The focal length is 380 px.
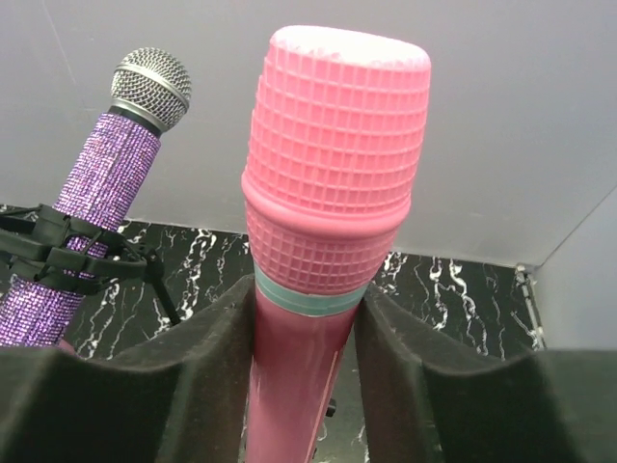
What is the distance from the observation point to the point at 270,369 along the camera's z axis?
0.127 m

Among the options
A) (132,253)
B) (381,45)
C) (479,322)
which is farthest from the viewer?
(479,322)

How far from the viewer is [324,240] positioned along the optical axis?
8.7 cm

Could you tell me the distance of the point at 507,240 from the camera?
673 mm

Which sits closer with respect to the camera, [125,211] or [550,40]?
[125,211]

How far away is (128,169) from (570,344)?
675 mm

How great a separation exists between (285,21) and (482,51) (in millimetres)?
232

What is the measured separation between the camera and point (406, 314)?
0.334 feet

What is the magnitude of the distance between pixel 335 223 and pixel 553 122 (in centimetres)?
53.9

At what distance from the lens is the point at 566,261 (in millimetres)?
637

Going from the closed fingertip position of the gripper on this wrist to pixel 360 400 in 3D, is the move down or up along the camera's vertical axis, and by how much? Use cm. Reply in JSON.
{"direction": "down", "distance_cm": 21.9}

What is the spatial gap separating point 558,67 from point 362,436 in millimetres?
528

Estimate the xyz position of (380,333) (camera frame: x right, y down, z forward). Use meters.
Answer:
(0.019, 0.026, 0.099)

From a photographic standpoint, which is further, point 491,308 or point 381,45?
point 491,308

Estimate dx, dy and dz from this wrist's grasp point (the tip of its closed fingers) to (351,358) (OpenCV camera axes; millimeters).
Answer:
(67, 169, 432)

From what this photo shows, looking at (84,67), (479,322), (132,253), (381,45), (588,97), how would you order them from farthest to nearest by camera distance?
(479,322), (84,67), (588,97), (132,253), (381,45)

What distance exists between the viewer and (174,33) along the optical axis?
45.8cm

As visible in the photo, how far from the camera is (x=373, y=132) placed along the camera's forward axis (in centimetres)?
7.6

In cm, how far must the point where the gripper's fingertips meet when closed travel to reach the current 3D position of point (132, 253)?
15.4

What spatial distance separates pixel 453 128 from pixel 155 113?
41.0 centimetres

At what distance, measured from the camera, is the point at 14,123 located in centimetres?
58.2

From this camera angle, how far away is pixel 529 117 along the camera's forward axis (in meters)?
0.493

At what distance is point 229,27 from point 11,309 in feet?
1.244

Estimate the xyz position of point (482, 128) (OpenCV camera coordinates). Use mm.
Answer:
(237, -145, 513)

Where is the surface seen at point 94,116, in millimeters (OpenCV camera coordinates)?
(-320, -178, 559)

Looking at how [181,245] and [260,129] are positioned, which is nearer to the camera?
[260,129]

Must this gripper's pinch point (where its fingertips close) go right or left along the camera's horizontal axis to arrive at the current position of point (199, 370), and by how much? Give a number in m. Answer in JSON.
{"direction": "left", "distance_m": 0.020}
